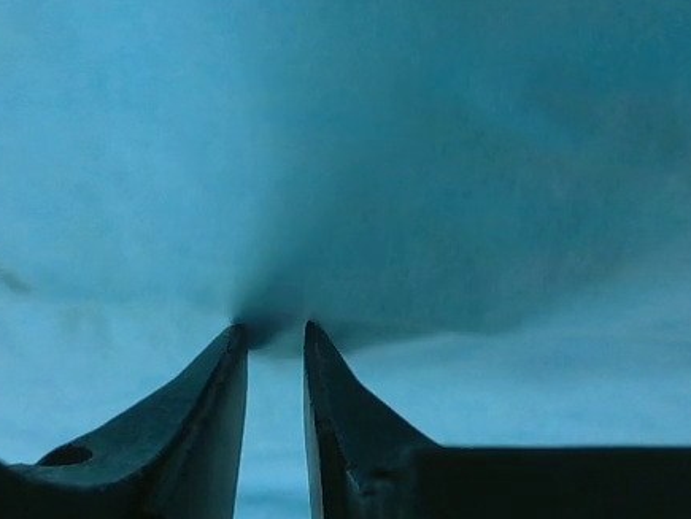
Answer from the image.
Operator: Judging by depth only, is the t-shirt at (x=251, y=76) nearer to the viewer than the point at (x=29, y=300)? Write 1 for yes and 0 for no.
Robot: 1
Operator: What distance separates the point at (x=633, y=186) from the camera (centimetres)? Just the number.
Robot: 11.5
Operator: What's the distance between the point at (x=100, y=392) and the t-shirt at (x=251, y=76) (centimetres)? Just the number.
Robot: 11.0
